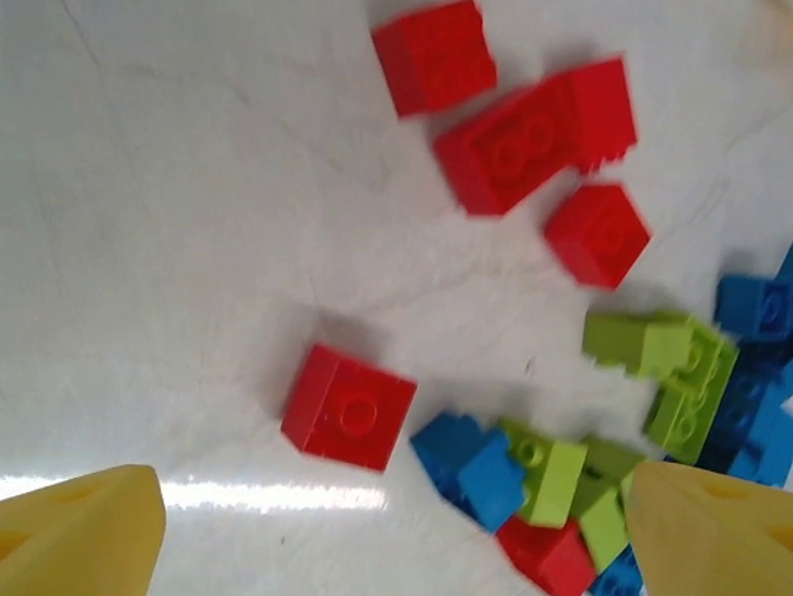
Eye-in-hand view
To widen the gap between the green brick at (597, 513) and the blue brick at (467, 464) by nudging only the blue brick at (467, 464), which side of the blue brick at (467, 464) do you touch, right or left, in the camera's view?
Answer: right
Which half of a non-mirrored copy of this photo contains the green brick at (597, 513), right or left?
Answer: right
